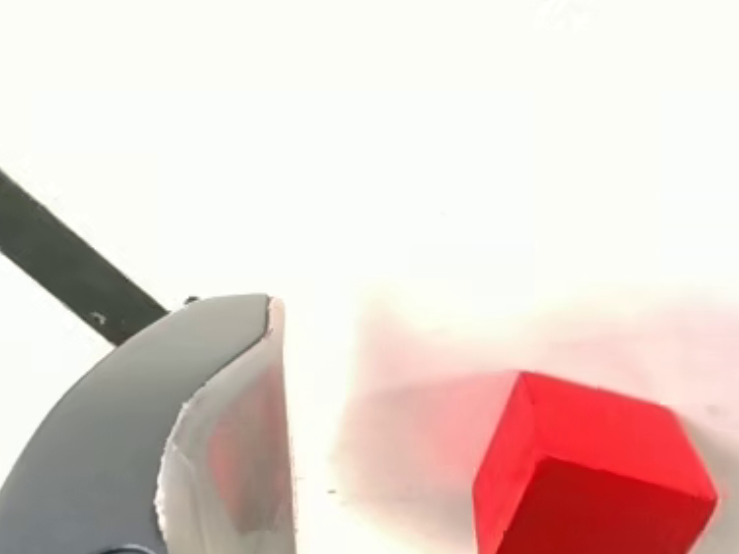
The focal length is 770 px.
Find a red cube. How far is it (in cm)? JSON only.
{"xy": [594, 492], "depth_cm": 17.0}
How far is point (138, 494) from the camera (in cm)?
7.9
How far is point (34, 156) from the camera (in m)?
0.194
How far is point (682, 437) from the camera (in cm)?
18.7
